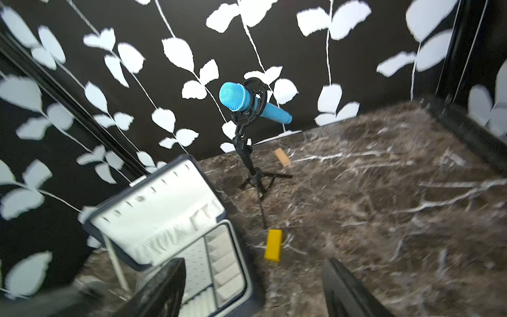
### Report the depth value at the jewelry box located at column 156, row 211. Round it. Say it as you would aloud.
Thirty-seven centimetres

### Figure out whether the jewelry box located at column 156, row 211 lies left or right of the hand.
Left

